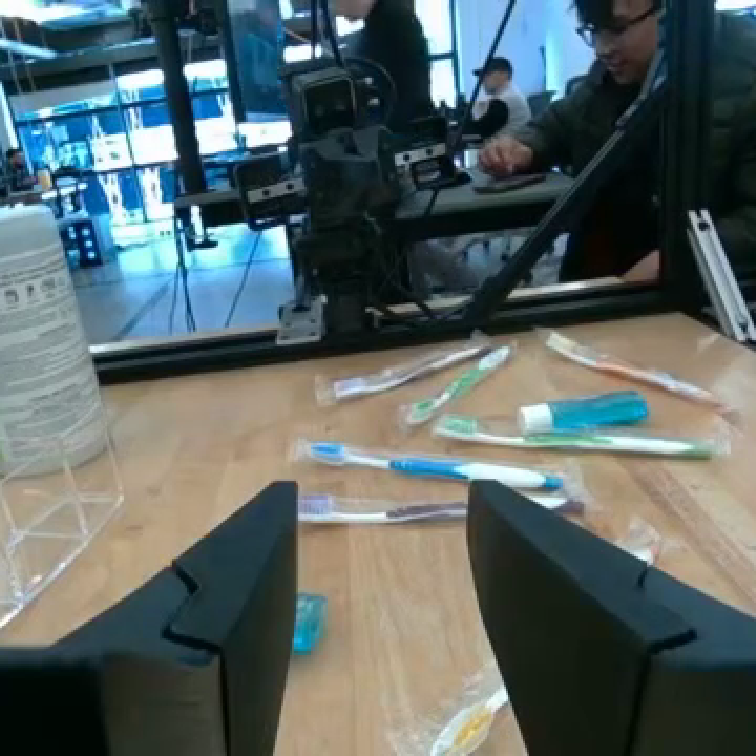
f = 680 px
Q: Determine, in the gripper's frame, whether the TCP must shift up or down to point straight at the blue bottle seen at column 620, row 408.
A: down
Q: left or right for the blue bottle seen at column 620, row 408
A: right
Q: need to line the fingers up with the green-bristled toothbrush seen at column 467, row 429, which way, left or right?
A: right
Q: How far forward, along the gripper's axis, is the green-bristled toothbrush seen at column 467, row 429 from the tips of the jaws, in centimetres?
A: 38.4
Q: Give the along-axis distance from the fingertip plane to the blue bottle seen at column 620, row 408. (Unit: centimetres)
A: 36.7
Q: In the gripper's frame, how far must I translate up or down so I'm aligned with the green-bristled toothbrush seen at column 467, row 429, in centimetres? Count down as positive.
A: 15.5
